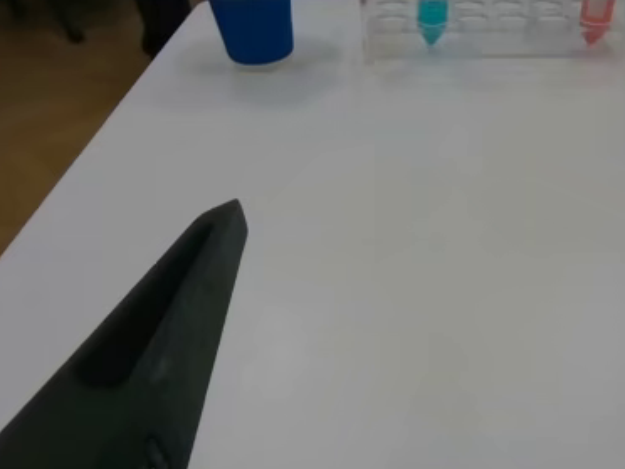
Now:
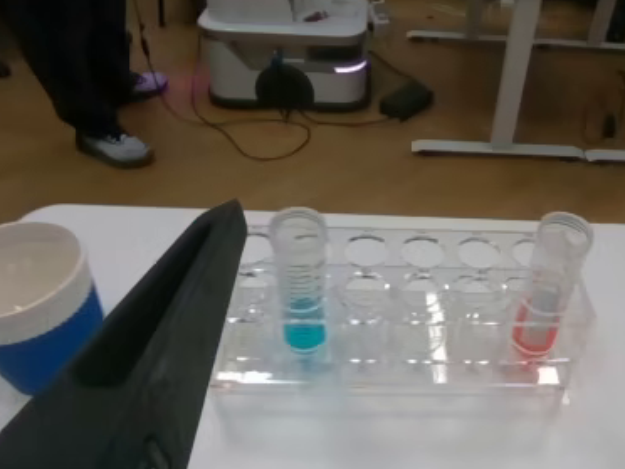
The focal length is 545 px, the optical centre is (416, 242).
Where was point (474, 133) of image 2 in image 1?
hidden
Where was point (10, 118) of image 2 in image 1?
[89, 73]
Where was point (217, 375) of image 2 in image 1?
[369, 60]
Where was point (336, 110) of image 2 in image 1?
hidden
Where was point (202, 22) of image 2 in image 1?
out of view
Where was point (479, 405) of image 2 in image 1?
[558, 69]
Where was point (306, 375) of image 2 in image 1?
[432, 59]
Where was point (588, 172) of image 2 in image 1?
hidden
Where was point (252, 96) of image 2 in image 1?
hidden
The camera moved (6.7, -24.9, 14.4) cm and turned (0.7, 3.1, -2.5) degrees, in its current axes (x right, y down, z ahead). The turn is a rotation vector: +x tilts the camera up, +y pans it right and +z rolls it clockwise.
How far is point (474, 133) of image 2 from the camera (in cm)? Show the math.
In image 1: hidden, so can't triangulate
Depth by eye ≈ 195.6 cm
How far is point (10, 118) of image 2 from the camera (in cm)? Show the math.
In image 1: (89, 73)
Lens distortion: small
Corrected for the turn = (89, 73) rotated by (-0.7, -3.1, 2.5) degrees = (57, 59)
Shift in y = 59 − 118 = -59 px
Pixels from centre = 59 − 242 = -183 px
Depth = (focal length × move down − pixels from centre × move ahead) / shift = (545 × (-24.9) − (-183) × 14.4) / (-59) = (-13570.5 − (-2635.2)) / (-59) = -10935.3 / (-59) = 185.3 cm
